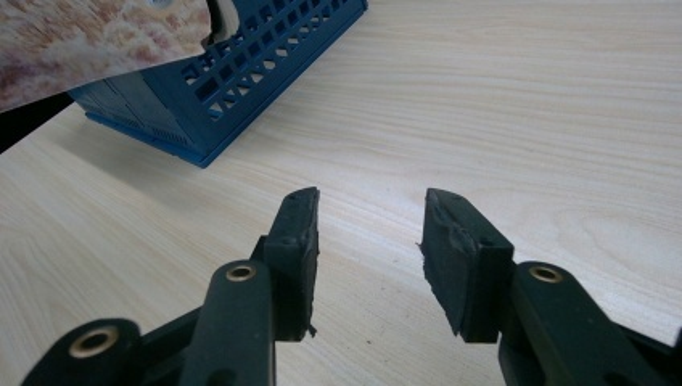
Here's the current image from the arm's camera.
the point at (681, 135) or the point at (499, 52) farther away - the point at (499, 52)
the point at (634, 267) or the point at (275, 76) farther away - the point at (275, 76)
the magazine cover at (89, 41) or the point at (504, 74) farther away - the point at (504, 74)
